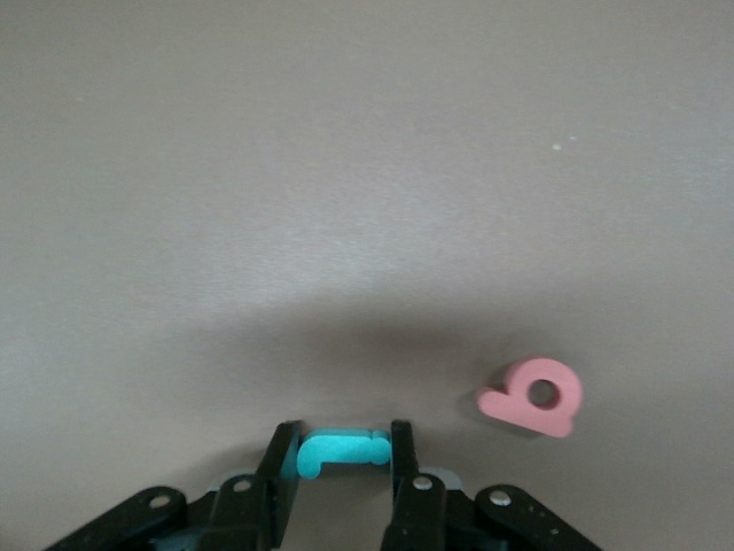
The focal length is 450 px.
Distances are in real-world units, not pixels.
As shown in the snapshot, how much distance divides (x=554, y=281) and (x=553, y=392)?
4.0cm

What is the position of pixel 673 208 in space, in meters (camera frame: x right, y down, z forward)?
(0.111, -0.026, 0.161)

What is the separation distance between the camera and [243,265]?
0.534ft

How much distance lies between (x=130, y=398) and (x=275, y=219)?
3.33 inches

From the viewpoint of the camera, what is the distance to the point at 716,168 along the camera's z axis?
0.529ft

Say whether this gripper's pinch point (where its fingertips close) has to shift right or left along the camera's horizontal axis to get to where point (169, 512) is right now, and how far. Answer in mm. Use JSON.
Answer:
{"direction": "left", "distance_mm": 37}

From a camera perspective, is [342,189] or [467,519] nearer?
[467,519]

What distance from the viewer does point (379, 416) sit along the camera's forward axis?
16.1cm

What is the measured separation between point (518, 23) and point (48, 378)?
218mm

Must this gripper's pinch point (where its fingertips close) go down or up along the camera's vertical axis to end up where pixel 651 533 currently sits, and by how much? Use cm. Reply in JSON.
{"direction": "down", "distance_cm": 2.8}

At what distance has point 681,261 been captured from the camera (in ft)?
0.527

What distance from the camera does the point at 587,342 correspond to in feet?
0.526

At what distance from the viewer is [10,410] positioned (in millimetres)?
163

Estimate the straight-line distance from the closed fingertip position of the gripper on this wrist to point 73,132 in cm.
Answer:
15.5

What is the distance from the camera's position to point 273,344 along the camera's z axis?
0.162m

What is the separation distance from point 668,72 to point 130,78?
200 mm

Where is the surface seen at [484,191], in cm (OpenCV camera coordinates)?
(4.2, -3.3, 16.2)

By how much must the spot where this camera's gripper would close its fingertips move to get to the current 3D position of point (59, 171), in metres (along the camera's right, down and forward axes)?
(-0.106, -0.103, 0.000)

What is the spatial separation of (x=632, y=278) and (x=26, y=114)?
23.2 centimetres

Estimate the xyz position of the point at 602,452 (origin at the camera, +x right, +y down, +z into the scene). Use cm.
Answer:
(8.4, 6.2, 15.9)

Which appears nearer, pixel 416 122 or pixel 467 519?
pixel 467 519

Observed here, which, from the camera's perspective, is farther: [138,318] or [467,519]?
[138,318]

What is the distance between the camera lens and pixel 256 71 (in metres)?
0.164

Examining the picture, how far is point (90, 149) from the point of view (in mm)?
165

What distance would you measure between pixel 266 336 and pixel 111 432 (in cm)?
6.7
